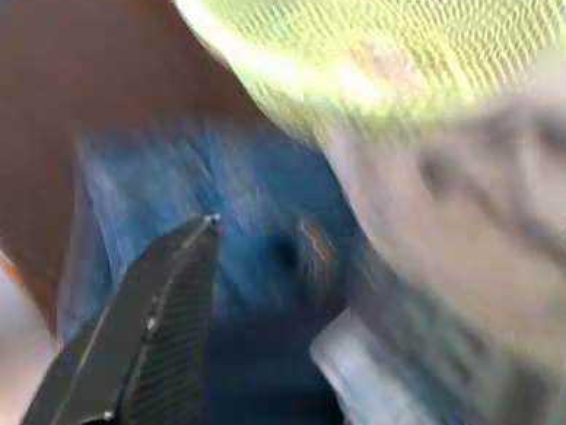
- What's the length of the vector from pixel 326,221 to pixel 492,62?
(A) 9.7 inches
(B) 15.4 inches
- A
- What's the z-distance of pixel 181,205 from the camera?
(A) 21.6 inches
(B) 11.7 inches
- B
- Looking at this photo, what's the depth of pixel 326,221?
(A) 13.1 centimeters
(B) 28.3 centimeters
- B
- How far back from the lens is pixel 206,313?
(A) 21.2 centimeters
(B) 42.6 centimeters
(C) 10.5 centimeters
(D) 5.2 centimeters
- C
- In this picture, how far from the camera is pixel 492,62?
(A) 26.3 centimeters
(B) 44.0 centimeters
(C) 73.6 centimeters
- B
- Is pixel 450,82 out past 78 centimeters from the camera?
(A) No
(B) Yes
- A
